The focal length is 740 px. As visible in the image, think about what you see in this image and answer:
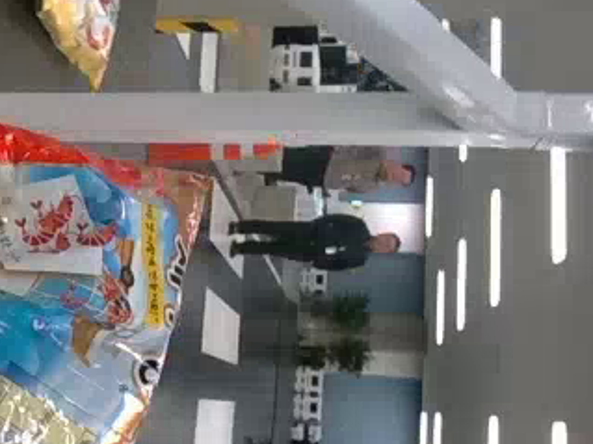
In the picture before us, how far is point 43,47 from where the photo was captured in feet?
3.151

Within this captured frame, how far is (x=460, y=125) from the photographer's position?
0.864ft

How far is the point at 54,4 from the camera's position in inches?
36.14

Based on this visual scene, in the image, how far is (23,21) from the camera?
90.7 cm

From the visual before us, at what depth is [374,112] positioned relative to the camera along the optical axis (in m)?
0.270

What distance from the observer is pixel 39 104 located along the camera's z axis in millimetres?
274
